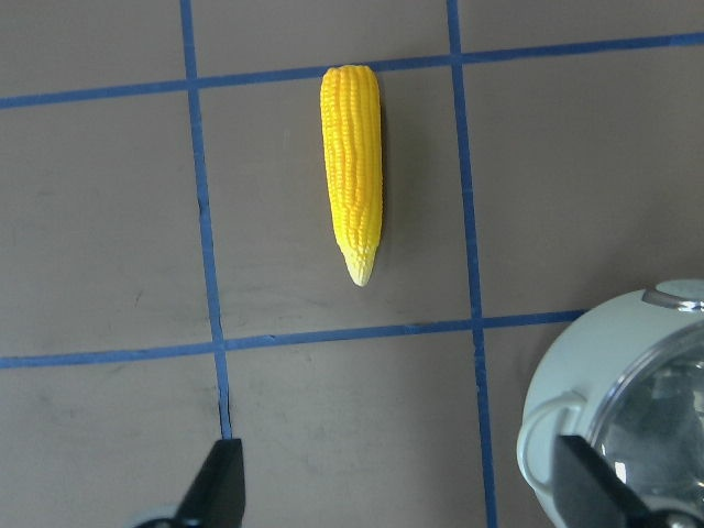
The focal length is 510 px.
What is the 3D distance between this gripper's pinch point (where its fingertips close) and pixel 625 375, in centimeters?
25.7

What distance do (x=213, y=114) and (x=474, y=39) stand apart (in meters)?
0.229

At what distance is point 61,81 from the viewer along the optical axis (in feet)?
1.425

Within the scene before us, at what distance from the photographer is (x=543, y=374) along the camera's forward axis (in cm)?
40.6

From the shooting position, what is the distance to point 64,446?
1.468 feet

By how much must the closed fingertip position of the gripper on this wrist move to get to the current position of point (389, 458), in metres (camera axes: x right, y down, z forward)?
(0.017, 0.111, 0.281)

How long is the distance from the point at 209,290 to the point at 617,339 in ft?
1.071

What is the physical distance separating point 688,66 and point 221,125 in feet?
1.297

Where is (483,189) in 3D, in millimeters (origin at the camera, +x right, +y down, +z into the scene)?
(107, -62, 432)

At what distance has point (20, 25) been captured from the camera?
43.3 cm

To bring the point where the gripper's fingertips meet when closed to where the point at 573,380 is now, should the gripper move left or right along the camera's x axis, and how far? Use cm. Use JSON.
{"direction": "right", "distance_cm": 15.0}

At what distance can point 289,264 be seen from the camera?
0.438 metres

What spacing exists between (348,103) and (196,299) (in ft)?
0.684

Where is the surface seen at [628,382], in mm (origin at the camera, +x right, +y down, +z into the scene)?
(187, 82, 349)

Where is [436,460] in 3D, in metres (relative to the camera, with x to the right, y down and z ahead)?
(0.069, 0.171, 0.441)

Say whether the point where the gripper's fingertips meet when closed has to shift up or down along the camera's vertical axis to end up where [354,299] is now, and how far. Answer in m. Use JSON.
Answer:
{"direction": "up", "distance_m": 0.027}

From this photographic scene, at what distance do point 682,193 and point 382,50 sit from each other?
0.280 meters

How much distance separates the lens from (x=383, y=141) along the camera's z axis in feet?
1.418

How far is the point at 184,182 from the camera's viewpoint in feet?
1.430

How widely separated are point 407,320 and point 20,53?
1.326ft

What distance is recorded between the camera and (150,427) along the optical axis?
0.445 metres

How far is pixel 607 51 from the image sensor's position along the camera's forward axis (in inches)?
16.70
